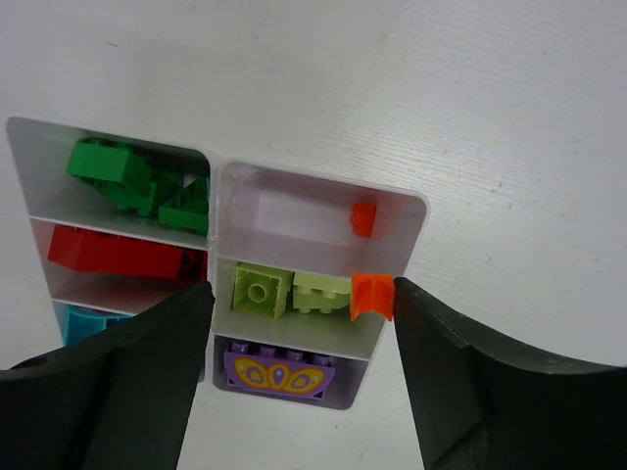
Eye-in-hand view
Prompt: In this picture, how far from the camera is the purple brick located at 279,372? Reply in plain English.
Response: Approximately 21.7cm.

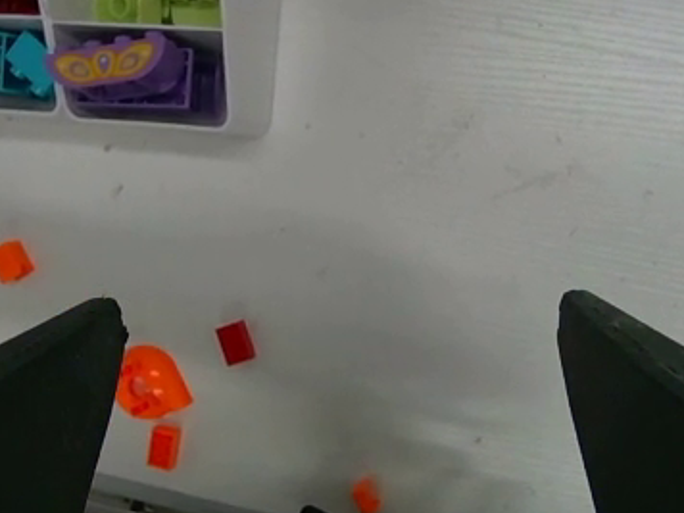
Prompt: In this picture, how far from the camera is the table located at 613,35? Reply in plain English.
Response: Approximately 40.8cm.

